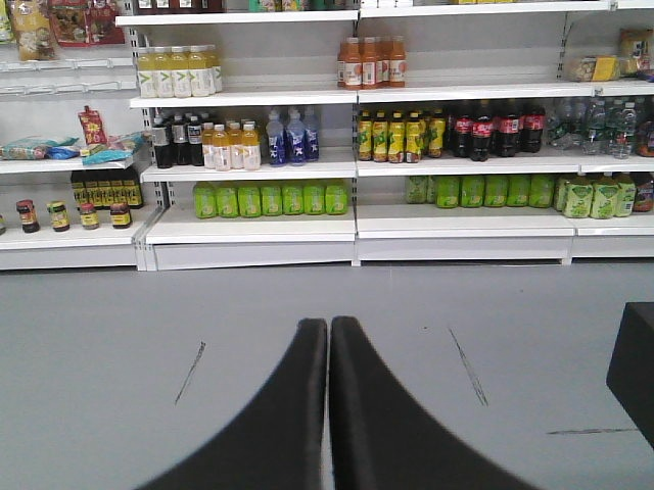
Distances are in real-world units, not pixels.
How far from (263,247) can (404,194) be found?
685mm

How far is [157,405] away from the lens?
1436 mm

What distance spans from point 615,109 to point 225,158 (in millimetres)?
1535

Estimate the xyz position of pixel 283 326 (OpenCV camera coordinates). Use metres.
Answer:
(-0.141, 0.338, 1.772)

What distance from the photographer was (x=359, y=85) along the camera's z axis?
1.93 m

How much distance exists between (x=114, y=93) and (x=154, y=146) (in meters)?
0.37

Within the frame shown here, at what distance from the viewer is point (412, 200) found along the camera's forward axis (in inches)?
88.83

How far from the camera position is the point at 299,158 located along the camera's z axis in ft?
6.83

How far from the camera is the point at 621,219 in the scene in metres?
2.05

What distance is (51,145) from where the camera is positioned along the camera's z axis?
214.6cm

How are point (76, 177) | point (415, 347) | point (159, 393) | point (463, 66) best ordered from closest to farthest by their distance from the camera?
point (159, 393) < point (415, 347) < point (463, 66) < point (76, 177)

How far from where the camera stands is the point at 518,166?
1.94 m

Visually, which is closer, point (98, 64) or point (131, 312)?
point (131, 312)

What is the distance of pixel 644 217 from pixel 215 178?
5.760 feet

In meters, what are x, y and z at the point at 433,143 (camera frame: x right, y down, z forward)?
(0.435, -0.343, 2.004)

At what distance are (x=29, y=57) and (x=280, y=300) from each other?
1.49m

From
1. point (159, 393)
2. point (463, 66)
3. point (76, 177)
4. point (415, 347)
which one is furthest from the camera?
point (76, 177)

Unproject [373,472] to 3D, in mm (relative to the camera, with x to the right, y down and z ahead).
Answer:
(6, 30, 62)

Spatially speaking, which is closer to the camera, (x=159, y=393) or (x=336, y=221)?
(x=159, y=393)

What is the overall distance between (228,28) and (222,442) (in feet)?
7.50

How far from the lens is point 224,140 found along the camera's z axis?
202.1cm

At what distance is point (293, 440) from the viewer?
69mm
